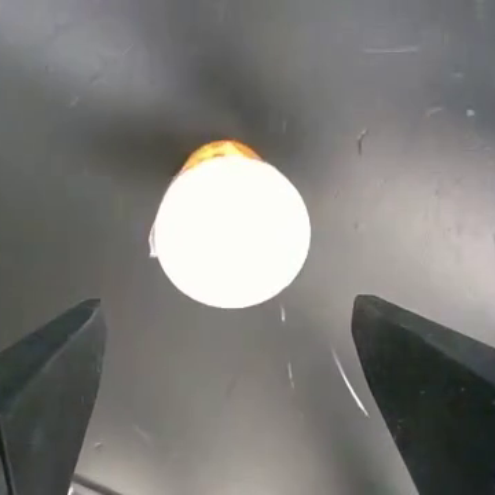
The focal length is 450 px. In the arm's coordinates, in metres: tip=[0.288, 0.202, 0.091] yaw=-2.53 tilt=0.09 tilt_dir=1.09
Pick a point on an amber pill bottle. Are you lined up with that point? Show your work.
Amber pill bottle: at (233, 230)
Going straight down, the gripper lands at: (239, 278)
Gap right in the image ≈ -0.002 m
Gap up in the image ≈ 0.015 m
Image right, in the arm's axes = (cos(yaw), sin(yaw)) = (cos(-2.53), sin(-2.53)) = (-0.819, -0.574)
Image up, in the arm's axes = (-sin(yaw), cos(yaw)) = (0.574, -0.819)
Move = gap right · image right + gap up · image up = -0.002 · (-0.819, -0.574) + 0.015 · (0.574, -0.819) = (0.010, -0.011) m
Target = tip + move = (0.288, 0.202) + (0.010, -0.011) = (0.298, 0.191) m
Distance to move = √(0.010² + (-0.011)²) = 0.015 m
Lined up (within 0.02 m)? 0.015 < 0.02, so yes
